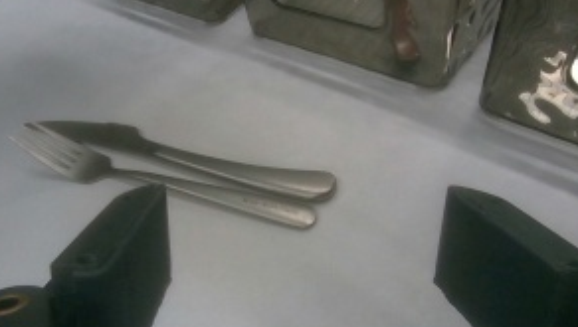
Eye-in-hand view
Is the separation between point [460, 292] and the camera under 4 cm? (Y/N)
N
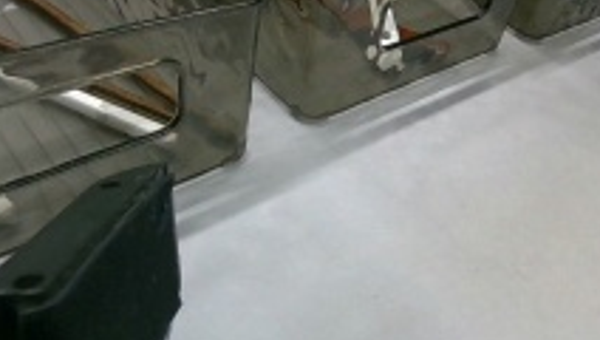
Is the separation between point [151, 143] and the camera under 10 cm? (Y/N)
N
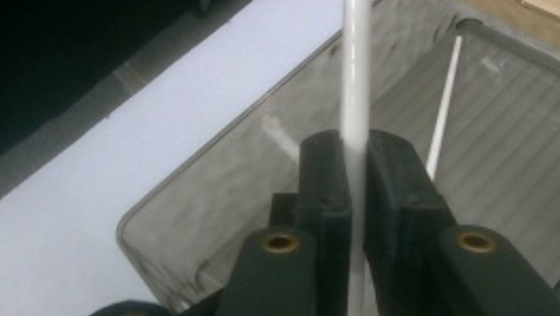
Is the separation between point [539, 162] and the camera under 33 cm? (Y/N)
Y
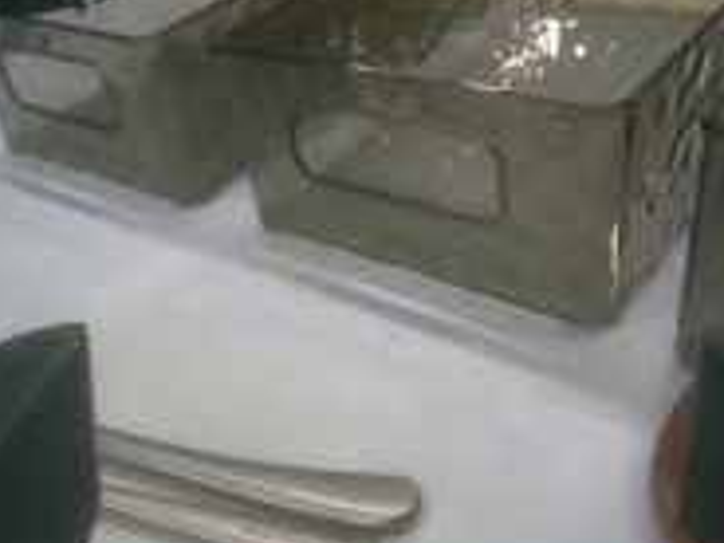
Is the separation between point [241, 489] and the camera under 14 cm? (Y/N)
N
